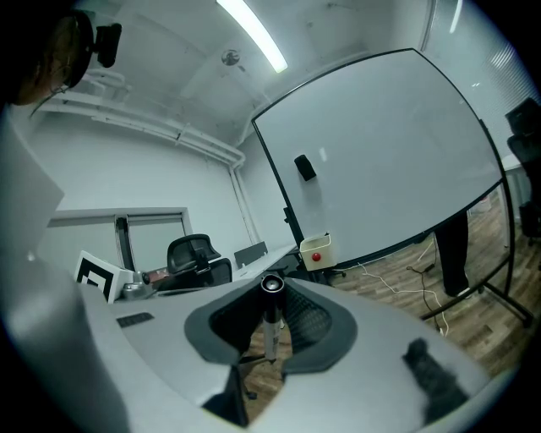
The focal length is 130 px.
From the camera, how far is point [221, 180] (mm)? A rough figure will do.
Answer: Approximately 2344 millimeters
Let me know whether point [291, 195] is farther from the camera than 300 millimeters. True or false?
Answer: True
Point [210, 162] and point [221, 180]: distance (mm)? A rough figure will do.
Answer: Approximately 421 millimeters
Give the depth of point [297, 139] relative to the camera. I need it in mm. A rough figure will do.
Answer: Approximately 540 millimeters
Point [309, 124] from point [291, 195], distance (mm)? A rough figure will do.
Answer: Approximately 349 millimeters
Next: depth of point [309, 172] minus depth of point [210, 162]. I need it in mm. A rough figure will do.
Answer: Approximately -1751 millimeters
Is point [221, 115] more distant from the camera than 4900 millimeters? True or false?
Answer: False
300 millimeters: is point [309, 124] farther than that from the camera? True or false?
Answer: True
